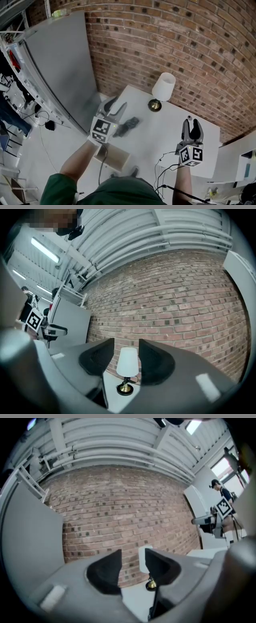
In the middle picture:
> what is distance of the lamp near column 127, row 363 to the camera
Answer in millimeters.
304
> Where along the depth axis is pixel column 141, row 326, counting from the camera, in millimeters?
524
> Depth estimate for pixel column 123, row 305, please. Answer in millimeters.
712
